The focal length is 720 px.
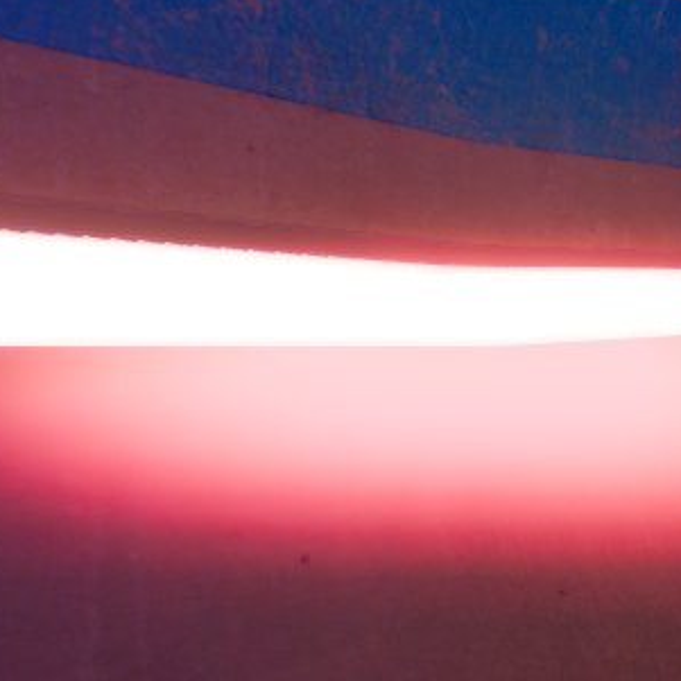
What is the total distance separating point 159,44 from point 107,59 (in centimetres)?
34

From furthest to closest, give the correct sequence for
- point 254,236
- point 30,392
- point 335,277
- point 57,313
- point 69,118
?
point 335,277 > point 254,236 > point 57,313 > point 69,118 > point 30,392

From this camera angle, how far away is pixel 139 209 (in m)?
4.53

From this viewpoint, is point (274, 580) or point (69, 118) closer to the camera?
point (274, 580)

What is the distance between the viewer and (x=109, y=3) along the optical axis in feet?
14.9

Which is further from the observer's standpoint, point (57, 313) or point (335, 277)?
point (335, 277)

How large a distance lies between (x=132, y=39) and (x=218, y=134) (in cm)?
71

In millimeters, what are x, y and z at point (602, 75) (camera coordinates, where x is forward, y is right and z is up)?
(6376, 2442, 2448)

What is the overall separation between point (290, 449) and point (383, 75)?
287 centimetres

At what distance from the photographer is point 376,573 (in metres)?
4.30

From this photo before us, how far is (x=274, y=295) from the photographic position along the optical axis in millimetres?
5379

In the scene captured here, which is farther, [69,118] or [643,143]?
[643,143]

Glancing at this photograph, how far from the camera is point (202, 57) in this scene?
4.80m

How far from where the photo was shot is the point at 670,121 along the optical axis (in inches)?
266

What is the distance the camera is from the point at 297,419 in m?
4.58

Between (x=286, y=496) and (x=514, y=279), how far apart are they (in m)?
3.22

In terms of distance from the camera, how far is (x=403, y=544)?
4474 mm

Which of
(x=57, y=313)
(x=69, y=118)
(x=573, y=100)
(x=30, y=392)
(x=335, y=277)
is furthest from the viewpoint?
(x=573, y=100)

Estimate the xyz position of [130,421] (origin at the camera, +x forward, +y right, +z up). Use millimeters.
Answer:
(4145, -1094, -440)

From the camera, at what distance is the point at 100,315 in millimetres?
4797

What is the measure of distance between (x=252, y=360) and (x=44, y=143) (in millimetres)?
1658

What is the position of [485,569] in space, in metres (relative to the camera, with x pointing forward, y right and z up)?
(4.62, 0.96, -1.49)

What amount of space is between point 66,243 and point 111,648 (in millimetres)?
2447
